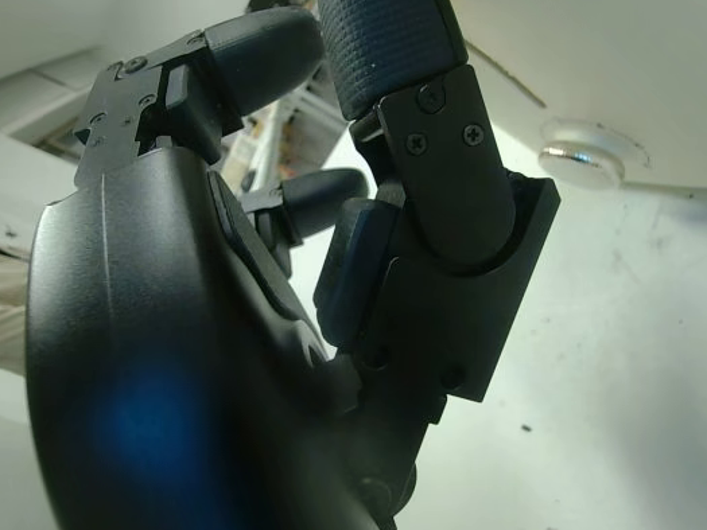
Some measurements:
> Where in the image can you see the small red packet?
The camera can't see the small red packet from here.
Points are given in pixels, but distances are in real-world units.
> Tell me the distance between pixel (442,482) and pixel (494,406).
2.1 inches
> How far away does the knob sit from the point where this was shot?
6.3 inches
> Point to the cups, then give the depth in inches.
I don't see any cups in this image.
